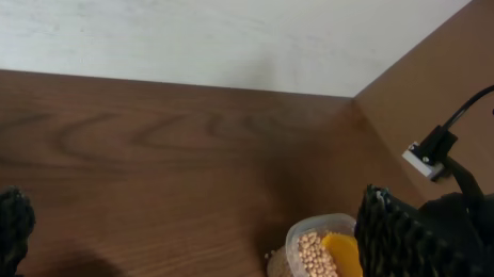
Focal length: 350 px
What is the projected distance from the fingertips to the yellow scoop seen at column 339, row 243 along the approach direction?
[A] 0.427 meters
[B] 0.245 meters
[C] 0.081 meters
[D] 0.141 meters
B
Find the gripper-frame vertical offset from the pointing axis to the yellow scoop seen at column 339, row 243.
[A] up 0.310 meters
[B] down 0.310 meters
B
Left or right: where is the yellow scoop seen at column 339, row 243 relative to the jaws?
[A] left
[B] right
B
